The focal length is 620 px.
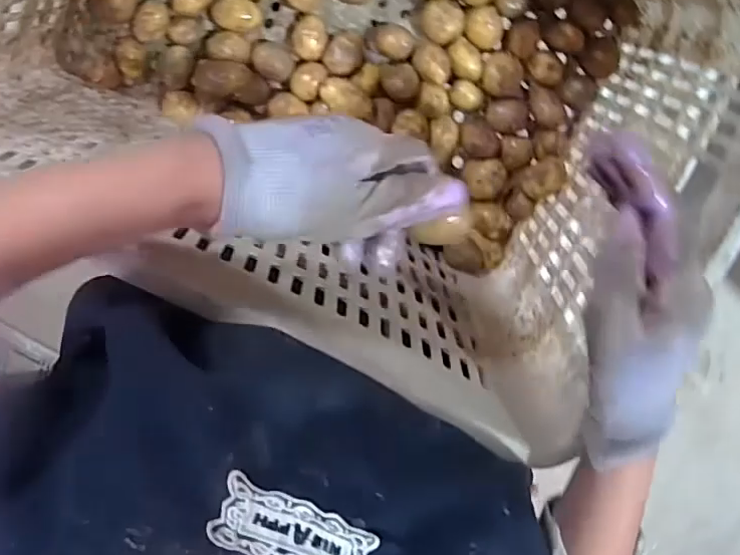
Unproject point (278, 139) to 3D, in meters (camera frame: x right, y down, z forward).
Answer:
(-0.040, -0.063, 0.274)

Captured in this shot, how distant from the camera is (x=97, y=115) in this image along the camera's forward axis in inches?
19.13

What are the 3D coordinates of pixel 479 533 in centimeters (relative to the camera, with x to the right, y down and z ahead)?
(5.3, 10.7, 25.1)

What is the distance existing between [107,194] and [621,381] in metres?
0.266

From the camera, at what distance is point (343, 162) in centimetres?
28.2

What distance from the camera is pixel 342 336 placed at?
1.206 feet

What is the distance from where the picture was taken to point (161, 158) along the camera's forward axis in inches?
10.36

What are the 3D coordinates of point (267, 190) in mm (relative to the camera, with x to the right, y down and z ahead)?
(-44, -38, 266)

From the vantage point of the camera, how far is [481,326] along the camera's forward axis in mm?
501

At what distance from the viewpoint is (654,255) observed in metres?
0.277

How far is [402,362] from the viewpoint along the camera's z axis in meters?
0.379

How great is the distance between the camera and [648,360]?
0.289 m

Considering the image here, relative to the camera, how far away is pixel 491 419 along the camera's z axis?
0.380 m
